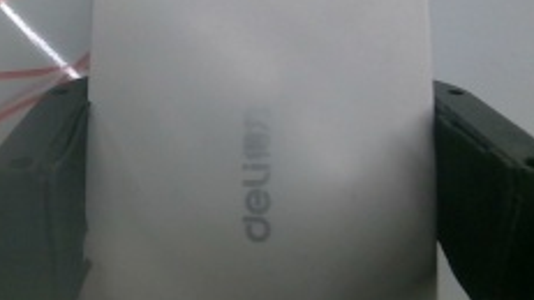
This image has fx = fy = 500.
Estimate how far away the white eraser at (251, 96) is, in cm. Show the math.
Real size: about 5.8 cm
Opposite edges: (91, 96), (431, 96)
Size in the image = 431 - 91 = 340 px
Depth = focal length * real size / size in the image = 500 * 5.8 / 340 = 8.5 cm
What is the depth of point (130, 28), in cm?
8.9
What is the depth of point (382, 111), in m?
0.09
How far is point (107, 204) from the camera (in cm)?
8.5
